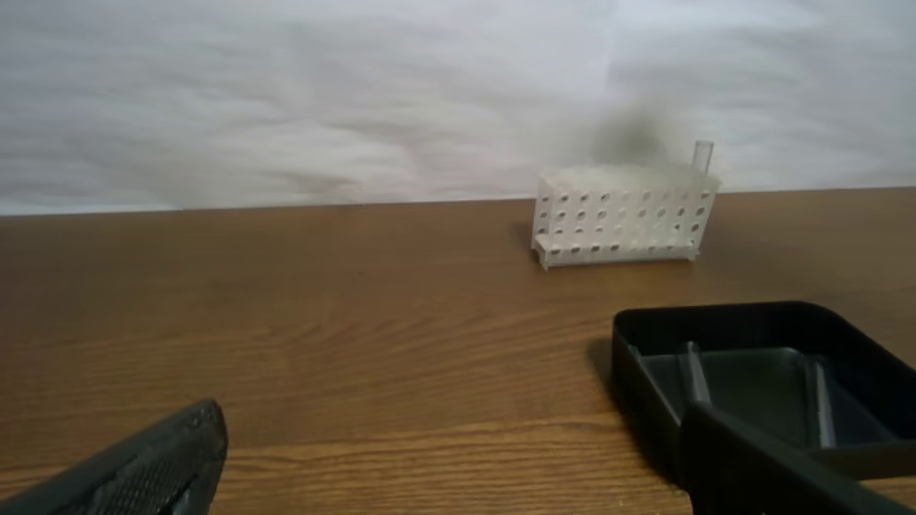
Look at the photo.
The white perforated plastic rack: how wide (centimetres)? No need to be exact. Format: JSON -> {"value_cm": 10}
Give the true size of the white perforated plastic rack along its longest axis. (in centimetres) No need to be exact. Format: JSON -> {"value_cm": 19}
